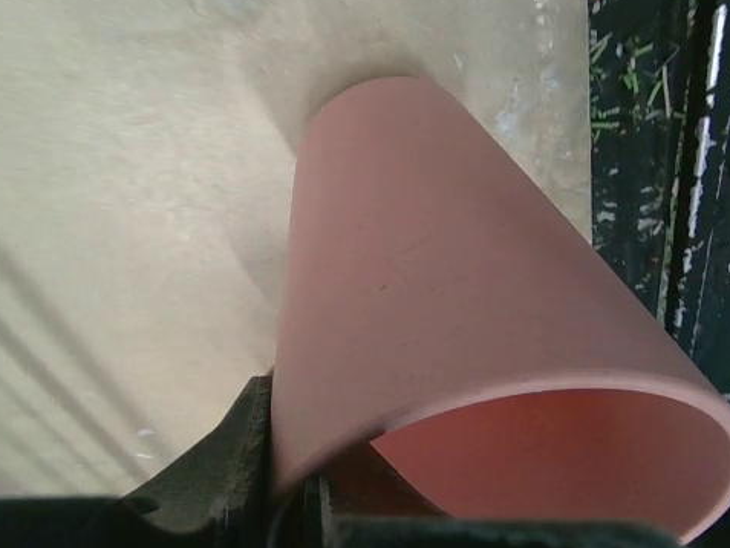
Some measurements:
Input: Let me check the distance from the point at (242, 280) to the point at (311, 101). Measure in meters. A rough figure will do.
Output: 0.08m
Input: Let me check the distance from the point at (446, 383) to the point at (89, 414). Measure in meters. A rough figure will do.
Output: 0.26m
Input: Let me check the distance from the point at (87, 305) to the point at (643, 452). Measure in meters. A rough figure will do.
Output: 0.21m
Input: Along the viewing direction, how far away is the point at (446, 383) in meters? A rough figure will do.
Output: 0.08m
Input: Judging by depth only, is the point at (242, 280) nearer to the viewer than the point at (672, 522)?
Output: No
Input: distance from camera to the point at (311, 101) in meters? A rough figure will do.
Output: 0.20m
